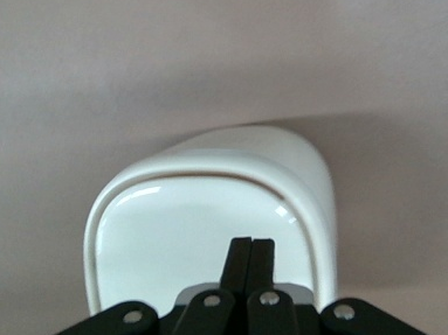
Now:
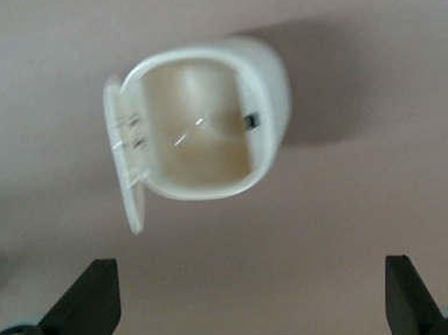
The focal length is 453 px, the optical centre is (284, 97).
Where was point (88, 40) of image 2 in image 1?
[61, 101]
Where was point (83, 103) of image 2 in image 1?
[41, 184]
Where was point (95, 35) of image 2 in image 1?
[72, 96]
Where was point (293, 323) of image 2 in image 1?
out of view
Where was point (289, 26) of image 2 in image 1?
[342, 120]
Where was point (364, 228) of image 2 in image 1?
out of view
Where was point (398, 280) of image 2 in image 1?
on the gripper
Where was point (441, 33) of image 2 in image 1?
out of view
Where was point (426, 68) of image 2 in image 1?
out of view
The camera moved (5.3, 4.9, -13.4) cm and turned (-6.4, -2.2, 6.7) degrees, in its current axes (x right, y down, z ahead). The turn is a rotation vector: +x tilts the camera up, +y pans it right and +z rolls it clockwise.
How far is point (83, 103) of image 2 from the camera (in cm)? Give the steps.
Match in image 1: (41, 184)
Lens distortion: small
Corrected for the turn = (41, 184) rotated by (6.4, 2.2, -6.7) degrees = (75, 157)
Parallax in y = 157 - 103 = 54 px
Pixels from centre = 157 - 97 = 60 px
Depth = (focal length · move down - pixels from centre · move ahead) / parallax = (453 · 4.9 - 60 · (-13.4)) / 54 = (2219.7 - (-804)) / 54 = 3023.7 / 54 = 56.0 cm
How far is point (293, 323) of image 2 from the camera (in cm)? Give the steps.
Match in image 1: out of view, so can't triangulate
Depth ≈ 57.0 cm
